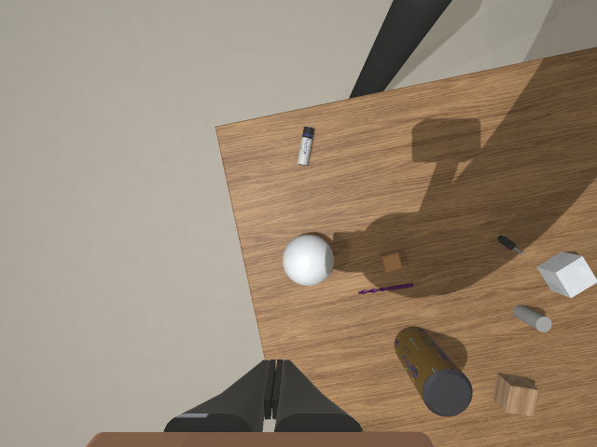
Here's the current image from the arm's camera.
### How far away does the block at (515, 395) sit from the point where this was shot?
about 0.487 m

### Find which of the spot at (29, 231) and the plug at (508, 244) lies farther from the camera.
the spot at (29, 231)

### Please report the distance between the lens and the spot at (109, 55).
about 1.387 m

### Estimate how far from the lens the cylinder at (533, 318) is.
about 0.473 m

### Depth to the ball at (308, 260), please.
about 0.449 m

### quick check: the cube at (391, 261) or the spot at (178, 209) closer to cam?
the cube at (391, 261)

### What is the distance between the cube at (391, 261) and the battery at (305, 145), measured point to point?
about 0.191 m

